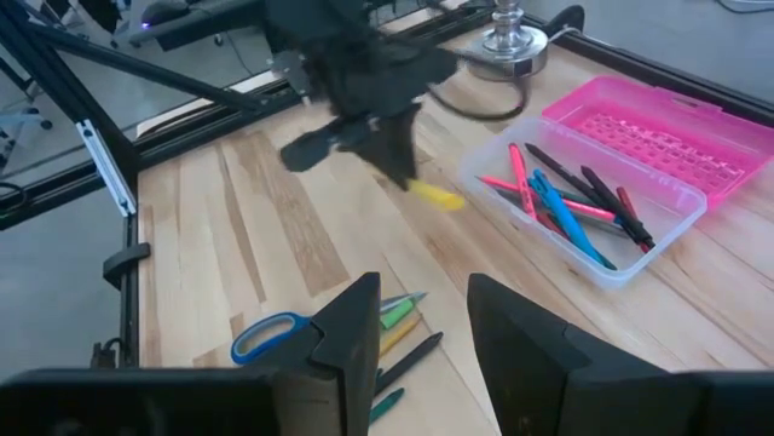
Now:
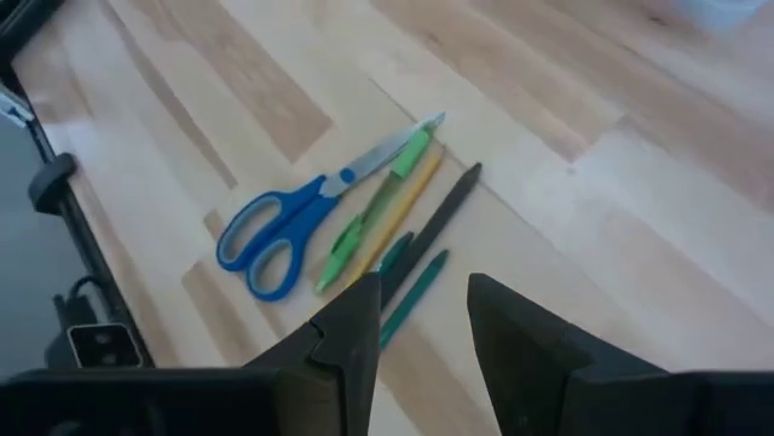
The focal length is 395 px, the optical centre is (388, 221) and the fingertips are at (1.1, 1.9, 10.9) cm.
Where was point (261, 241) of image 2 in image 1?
[270, 346]
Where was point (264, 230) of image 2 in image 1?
[275, 338]
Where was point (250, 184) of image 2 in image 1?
[276, 303]
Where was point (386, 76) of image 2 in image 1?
[395, 257]
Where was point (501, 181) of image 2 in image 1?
[453, 349]
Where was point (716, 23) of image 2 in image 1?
[606, 287]
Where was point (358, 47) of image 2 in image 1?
[382, 234]
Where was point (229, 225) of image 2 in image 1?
[248, 328]
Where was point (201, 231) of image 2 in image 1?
[225, 327]
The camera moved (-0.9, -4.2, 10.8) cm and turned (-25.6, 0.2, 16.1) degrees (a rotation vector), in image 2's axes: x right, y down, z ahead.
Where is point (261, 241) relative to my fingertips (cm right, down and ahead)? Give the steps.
Match in image 1: (270, 346)
Lens distortion: small
With the camera's turn undone = (270, 346) rotated by (25.6, -0.2, -16.1) degrees = (288, 194)
Parallax in y = 194 − 241 = -47 px
Pixels from centre = 194 − 221 = -27 px
Depth = (focal length × move down − pixels from centre × move ahead) / parallax = (395 × (-4.2) − (-27) × 10.8) / (-47) = (-1659 − (-291.6)) / (-47) = -1367.4 / (-47) = 29.1 cm
Right of the camera = (x − centre x) × depth / focal length = (261 − 388) × 29.1 / 395 = -9.4 cm
Down from the camera = (y − centre y) × depth / focal length = (241 − 221) × 29.1 / 395 = 1.5 cm
Offset = (right, down, depth) − fingertips = (-9.4, 1.5, 29.1) − (1.1, 1.9, 10.9) = (-10.5, -0.4, 18.2) cm
Is that point where the fingertips would close? no
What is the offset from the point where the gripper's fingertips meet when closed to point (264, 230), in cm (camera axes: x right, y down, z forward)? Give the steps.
Match in image 1: (275, 338)
Lens distortion: small
With the camera's turn undone = (275, 338) rotated by (25.6, -0.2, -16.1) degrees = (290, 186)
Parallax in y = 186 − 230 = -44 px
Pixels from centre = 186 − 221 = -35 px
Depth = (focal length × move down − pixels from centre × move ahead) / parallax = (395 × (-4.2) − (-35) × 10.8) / (-44) = (-1659 − (-378)) / (-44) = -1281 / (-44) = 29.1 cm
Right of the camera = (x − centre x) × depth / focal length = (264 − 388) × 29.1 / 395 = -9.1 cm
Down from the camera = (y − centre y) × depth / focal length = (230 − 221) × 29.1 / 395 = 0.7 cm
Offset = (right, down, depth) − fingertips = (-9.1, 0.7, 29.1) − (1.1, 1.9, 10.9) = (-10.2, -1.2, 18.2) cm
Is that point where the fingertips would close? no
